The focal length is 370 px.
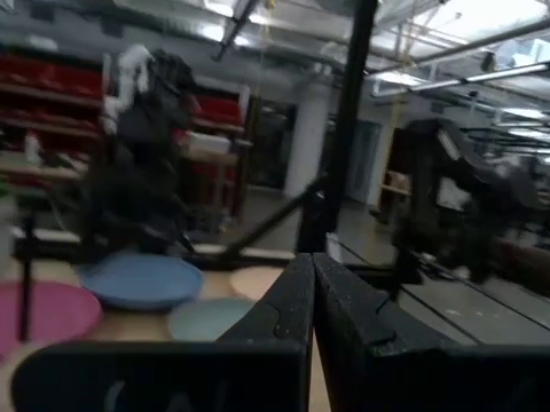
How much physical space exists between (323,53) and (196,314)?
454.8cm

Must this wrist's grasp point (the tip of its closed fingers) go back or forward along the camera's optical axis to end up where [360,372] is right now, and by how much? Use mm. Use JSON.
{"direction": "back", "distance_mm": 47}

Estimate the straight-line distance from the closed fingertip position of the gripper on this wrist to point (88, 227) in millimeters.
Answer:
451

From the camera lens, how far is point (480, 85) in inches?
175.73

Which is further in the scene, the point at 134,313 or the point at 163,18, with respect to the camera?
the point at 163,18

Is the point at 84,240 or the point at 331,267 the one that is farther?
the point at 84,240

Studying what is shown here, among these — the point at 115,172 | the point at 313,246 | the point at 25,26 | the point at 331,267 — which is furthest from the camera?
the point at 25,26

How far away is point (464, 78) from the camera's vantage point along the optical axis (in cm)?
444.7

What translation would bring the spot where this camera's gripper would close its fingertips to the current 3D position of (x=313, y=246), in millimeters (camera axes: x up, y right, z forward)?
(-79, 81, 789)

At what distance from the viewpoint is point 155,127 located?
1.567ft

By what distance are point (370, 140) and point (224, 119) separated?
187.1 centimetres

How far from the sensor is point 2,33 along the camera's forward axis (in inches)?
145.35

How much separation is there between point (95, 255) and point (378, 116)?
4578 millimetres

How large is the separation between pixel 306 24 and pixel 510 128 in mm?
2770

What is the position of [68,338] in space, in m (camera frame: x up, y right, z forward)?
(-0.163, -0.255, 0.459)

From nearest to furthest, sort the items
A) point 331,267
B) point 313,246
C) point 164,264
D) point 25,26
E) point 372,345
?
1. point 372,345
2. point 331,267
3. point 164,264
4. point 313,246
5. point 25,26

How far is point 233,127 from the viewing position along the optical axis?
4.093 m

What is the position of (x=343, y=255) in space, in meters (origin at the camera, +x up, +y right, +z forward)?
(-0.118, 0.161, 0.872)

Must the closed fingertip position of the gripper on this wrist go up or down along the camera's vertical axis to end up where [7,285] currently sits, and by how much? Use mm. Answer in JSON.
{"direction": "down", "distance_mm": 99}

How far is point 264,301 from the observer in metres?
0.075

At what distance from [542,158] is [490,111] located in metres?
0.839

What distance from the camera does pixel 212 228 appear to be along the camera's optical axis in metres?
3.496

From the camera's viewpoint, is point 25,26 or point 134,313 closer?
point 134,313

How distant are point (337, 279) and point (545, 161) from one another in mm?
5438

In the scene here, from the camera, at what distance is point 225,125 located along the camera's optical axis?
4.062m

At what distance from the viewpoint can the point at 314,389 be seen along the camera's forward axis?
381mm

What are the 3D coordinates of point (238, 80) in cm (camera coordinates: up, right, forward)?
(155.9, -44.7, 463.1)
